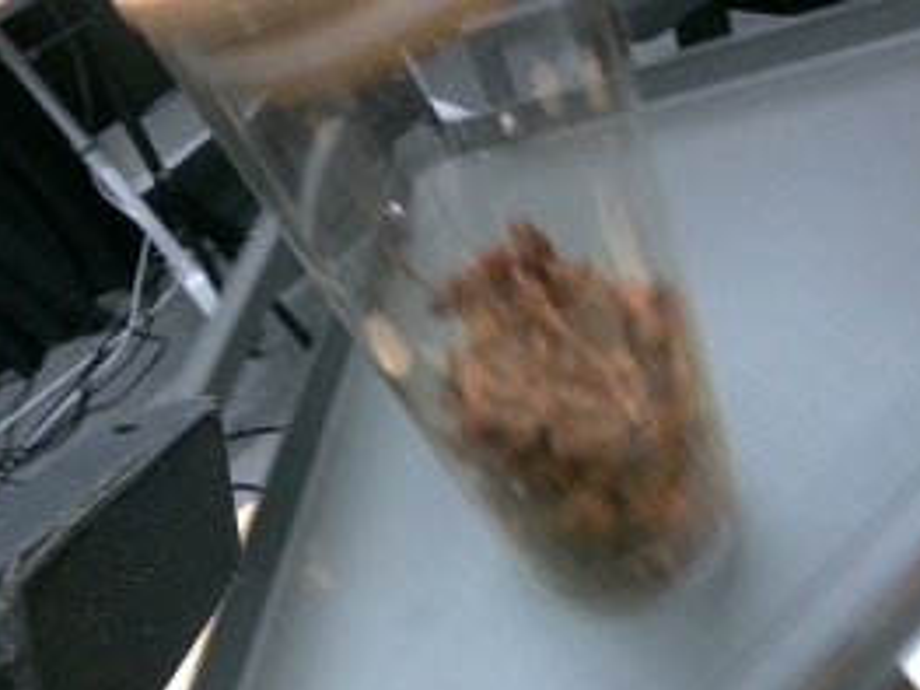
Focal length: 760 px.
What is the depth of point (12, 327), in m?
2.100
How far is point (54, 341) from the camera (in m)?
2.165
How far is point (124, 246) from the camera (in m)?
2.173
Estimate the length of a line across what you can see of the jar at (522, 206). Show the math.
Actual span ≈ 6.4 cm
Endpoints: (351, 327), (634, 127)
Span in the image = √((634 - 351)² + (327 - 127)²) = 347 px
